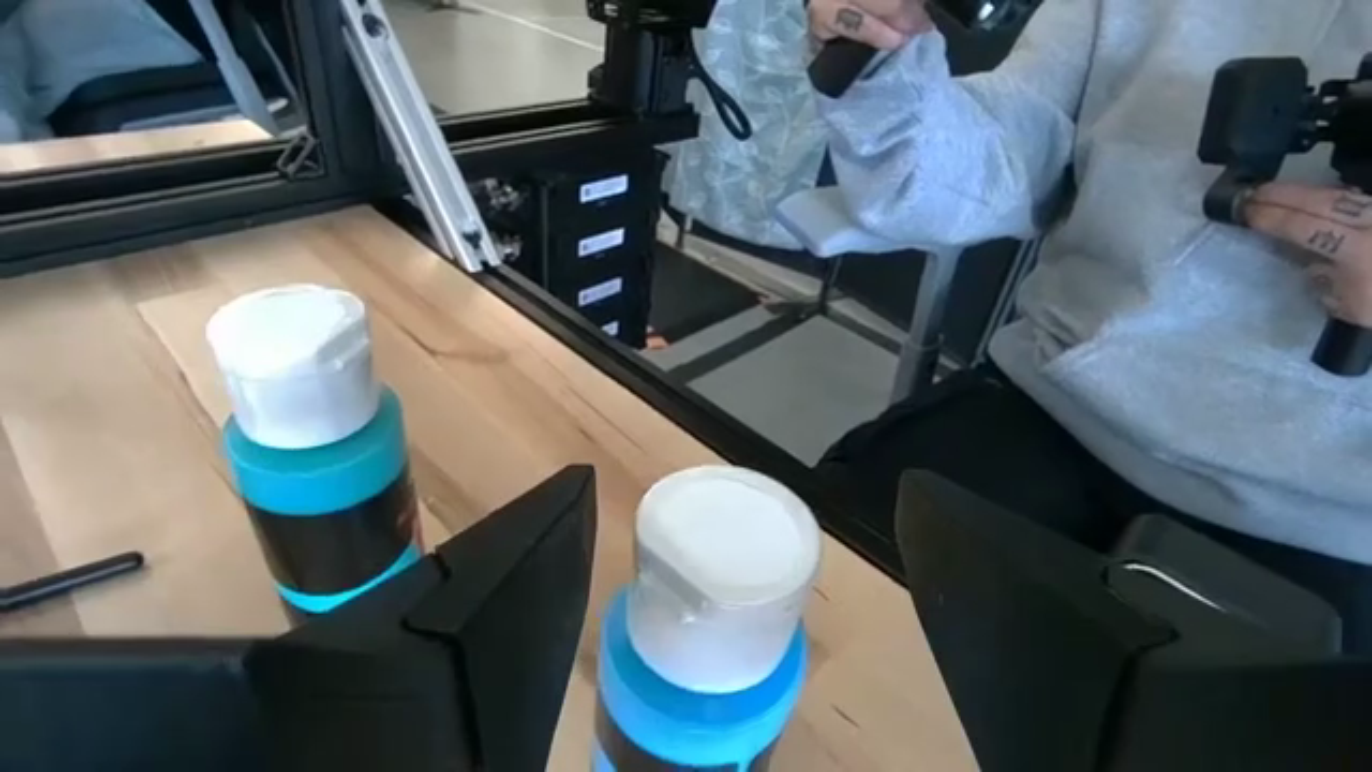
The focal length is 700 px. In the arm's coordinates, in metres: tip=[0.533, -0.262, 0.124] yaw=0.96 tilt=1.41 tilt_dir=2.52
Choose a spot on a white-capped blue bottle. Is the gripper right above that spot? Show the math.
White-capped blue bottle: at (704, 612)
Where the gripper would land: (754, 512)
Gap right in the picture ≈ -0.008 m
Gap up in the picture ≈ -0.020 m
Picture right, in the arm's axes = (cos(yaw), sin(yaw)) = (cos(0.96), sin(0.96)) = (0.574, 0.819)
Picture up, in the arm's axes = (-sin(yaw), cos(yaw)) = (-0.819, 0.574)
Move = gap right × picture right + gap up × picture up = -0.008 × (0.574, 0.819) + (-0.020) × (-0.819, 0.574) = (0.012, -0.018) m
New position = tip + move = (0.533, -0.262) + (0.012, -0.018) = (0.545, -0.280) m
Length of the move = √(0.012² + (-0.018)²) = 0.022 m
Lined up (within 0.02 m)? 0.022 ≥ 0.02, so no
